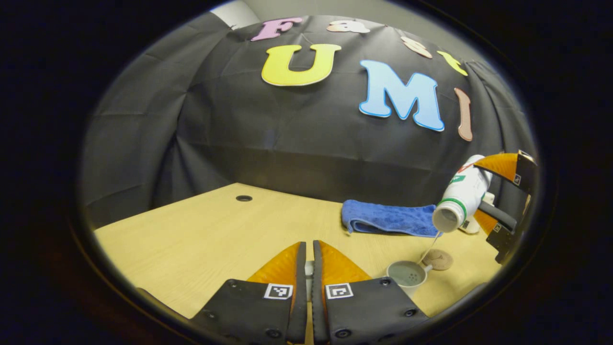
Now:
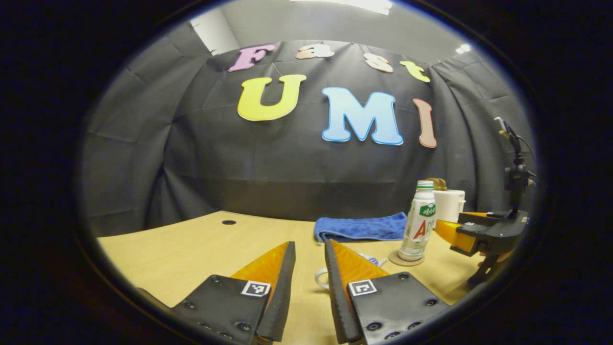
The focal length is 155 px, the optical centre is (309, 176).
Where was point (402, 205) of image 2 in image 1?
[433, 196]
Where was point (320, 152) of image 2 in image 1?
[355, 126]
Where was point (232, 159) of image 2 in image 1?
[253, 127]
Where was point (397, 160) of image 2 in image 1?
[435, 147]
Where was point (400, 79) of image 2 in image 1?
[440, 66]
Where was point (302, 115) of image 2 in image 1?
[336, 85]
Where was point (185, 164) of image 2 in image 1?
[200, 133]
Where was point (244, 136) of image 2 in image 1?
[269, 102]
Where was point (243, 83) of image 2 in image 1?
[268, 50]
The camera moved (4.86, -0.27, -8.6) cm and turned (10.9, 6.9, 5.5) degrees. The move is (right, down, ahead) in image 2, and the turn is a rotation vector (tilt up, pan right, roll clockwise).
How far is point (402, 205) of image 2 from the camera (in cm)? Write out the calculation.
Same point in image 1: (433, 196)
Lens distortion: too large to triangulate
Estimated depth ≈ 70.8 cm
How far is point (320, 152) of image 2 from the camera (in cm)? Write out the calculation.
Same point in image 1: (355, 126)
Lens distortion: too large to triangulate
Estimated depth ≈ 72.9 cm
